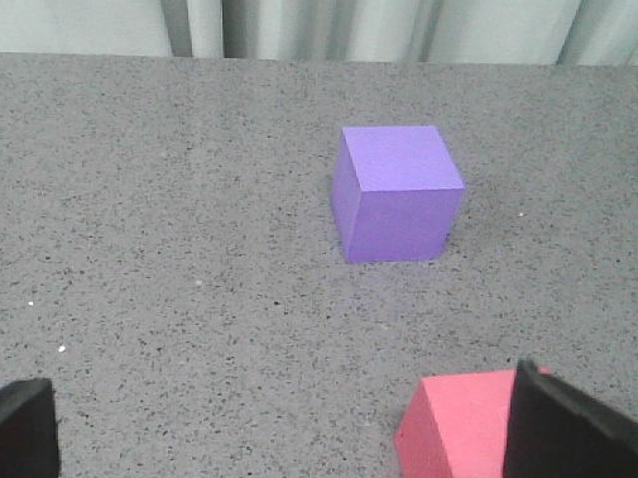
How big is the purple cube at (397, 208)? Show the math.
Actual span ≈ 8.2 cm
Endpoints: (396, 127), (399, 260)
Span in pixels = √((399 − 396)² + (260 − 127)²) = 133 px
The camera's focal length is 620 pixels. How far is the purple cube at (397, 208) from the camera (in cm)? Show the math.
Depth = focal length × actual span / span in pixels = 620 × 8.2 / 133 = 38.2 cm
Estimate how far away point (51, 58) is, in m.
0.527
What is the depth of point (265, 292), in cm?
37.0
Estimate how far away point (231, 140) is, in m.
0.468
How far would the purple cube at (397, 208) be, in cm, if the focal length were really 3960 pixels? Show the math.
Depth = focal length × actual span / span in pixels = 3960 × 8.2 / 133 = 244.2 cm
